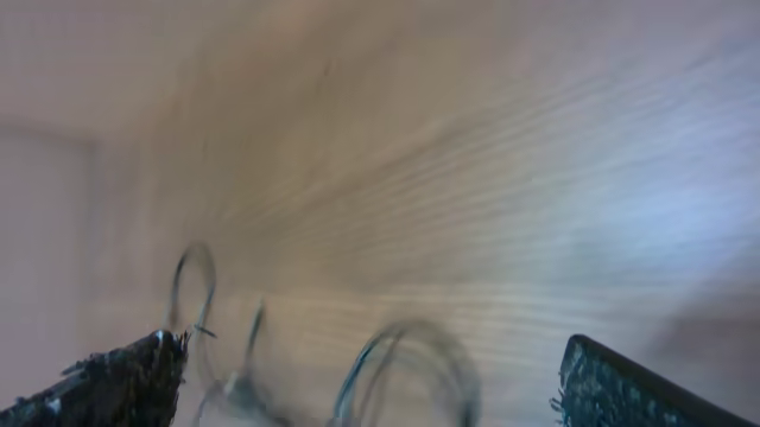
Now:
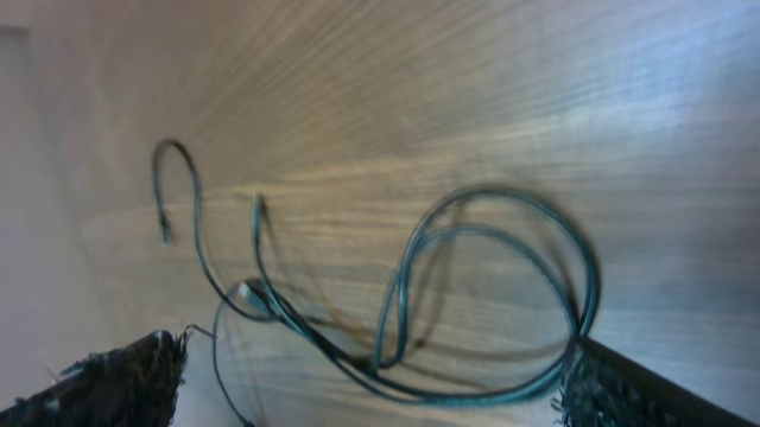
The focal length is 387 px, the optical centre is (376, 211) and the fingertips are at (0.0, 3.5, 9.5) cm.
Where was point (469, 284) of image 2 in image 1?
[398, 400]
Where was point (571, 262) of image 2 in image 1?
[456, 390]
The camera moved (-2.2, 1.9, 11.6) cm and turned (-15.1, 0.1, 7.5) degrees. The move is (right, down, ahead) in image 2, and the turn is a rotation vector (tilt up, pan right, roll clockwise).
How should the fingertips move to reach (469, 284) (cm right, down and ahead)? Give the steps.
Same point in image 1: (398, 400)
Lens distortion: small
Without the rotation = (398, 400) rotated by (15.1, -0.1, -7.5) degrees = (412, 282)
Disparity in x = 412 - 469 = -57 px
Pixels from centre = 412 - 376 = 36 px
Depth = (focal length * move right - pixels from centre * move ahead) / disparity = (387 * (-2.2) - 36 * 11.6) / (-57) = (-851.4 - 417.6) / (-57) = -1269 / (-57) = 22.3 cm
Right of the camera = (x - centre x) * depth / focal length = (469 - 376) * 22.3 / 387 = 5.4 cm
Down from the camera = (y - centre y) * depth / focal length = (284 - 211) * 22.3 / 387 = 4.2 cm
From the fingertips = (right, down, depth) - fingertips = (5.4, 4.2, 22.3) - (0.0, 3.5, 9.5) = (5.4, 0.7, 12.8) cm
Would the fingertips close on that exact spot? no
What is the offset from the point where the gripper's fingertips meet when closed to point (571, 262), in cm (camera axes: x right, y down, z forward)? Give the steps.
Same point in image 1: (456, 390)
Lens distortion: small
Without the rotation = (456, 390) rotated by (15.1, -0.1, -7.5) degrees = (464, 267)
Disparity in x = 464 - 571 = -107 px
Pixels from centre = 464 - 376 = 88 px
Depth = (focal length * move right - pixels from centre * move ahead) / disparity = (387 * (-2.2) - 88 * 11.6) / (-107) = (-851.4 - 1020.8) / (-107) = -1872.2 / (-107) = 17.5 cm
Right of the camera = (x - centre x) * depth / focal length = (571 - 376) * 17.5 / 387 = 8.8 cm
Down from the camera = (y - centre y) * depth / focal length = (262 - 211) * 17.5 / 387 = 2.3 cm
From the fingertips = (right, down, depth) - fingertips = (8.8, 2.3, 17.5) - (0.0, 3.5, 9.5) = (8.8, -1.2, 8.0) cm
Would the fingertips close on that exact spot? no
